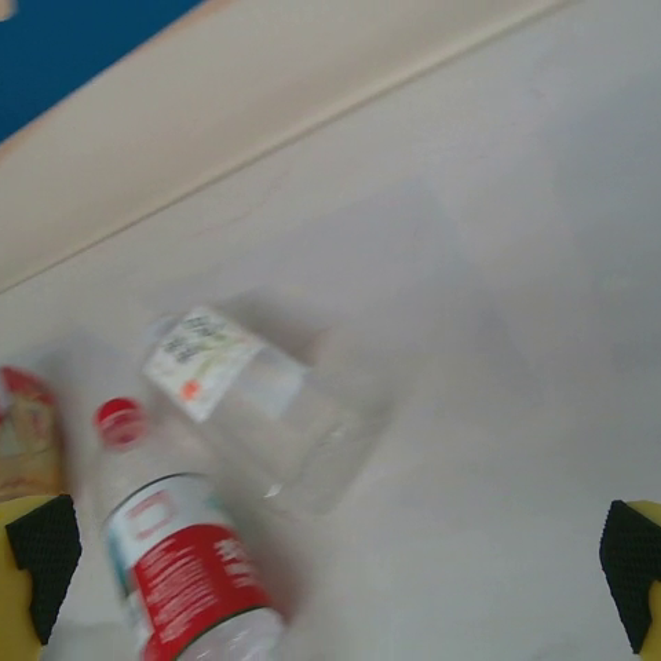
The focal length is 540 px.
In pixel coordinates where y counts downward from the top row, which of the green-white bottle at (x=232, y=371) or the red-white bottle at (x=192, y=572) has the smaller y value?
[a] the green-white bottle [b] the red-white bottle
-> a
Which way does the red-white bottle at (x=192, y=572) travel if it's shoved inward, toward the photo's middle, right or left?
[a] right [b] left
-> a
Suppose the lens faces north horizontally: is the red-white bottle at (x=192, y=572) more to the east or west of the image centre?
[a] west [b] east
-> a
